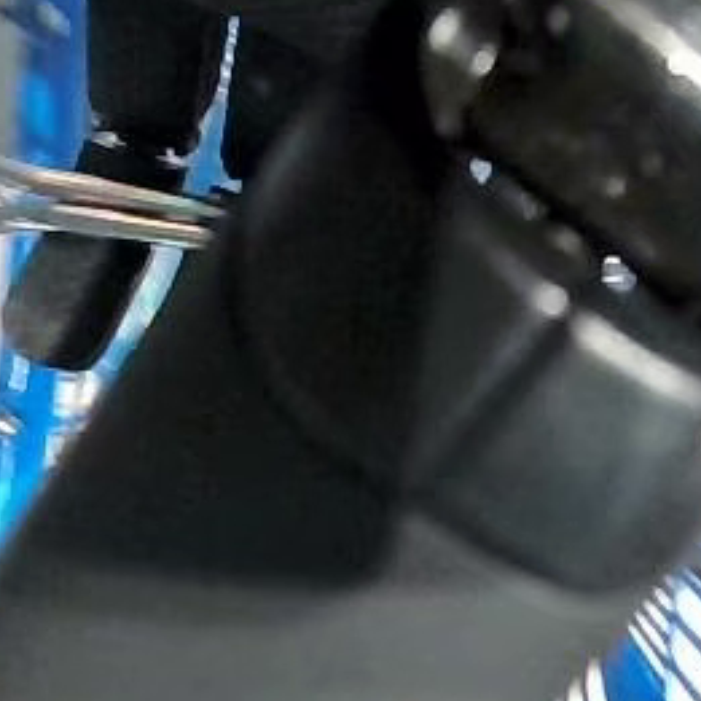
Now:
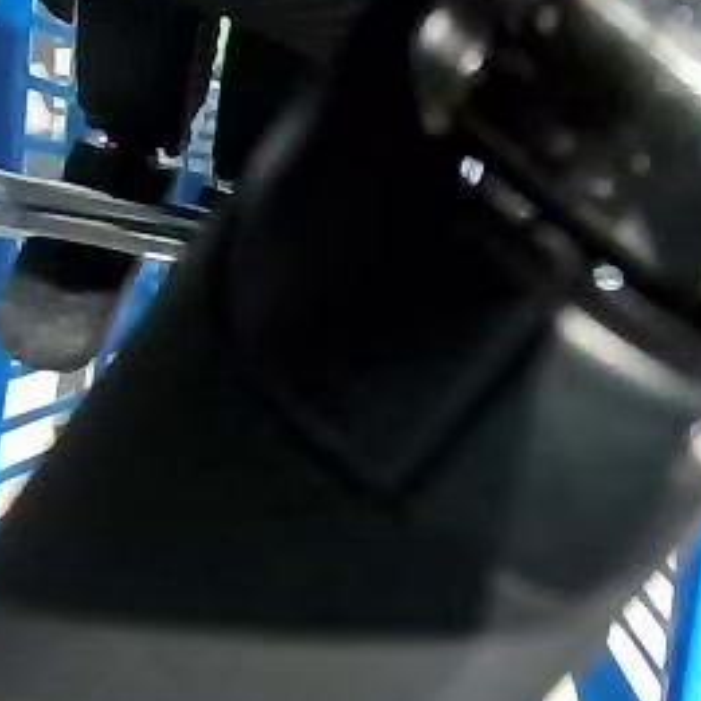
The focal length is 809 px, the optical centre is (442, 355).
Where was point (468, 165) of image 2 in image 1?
moved
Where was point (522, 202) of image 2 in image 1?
moved
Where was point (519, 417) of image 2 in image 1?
moved
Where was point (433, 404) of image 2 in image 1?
moved
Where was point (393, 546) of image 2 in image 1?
moved
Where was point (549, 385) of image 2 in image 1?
moved
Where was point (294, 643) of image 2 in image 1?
moved
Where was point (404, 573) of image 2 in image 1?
moved
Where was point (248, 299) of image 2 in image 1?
on the gripper
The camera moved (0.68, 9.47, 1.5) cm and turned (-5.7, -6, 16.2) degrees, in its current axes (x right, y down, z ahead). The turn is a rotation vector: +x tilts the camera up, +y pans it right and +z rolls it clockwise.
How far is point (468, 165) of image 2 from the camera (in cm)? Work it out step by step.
Same point in image 1: it moved, so can't triangulate
Depth ≈ 5.3 cm
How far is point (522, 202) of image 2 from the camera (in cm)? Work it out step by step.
Same point in image 1: it moved, so can't triangulate
Depth ≈ 5.3 cm
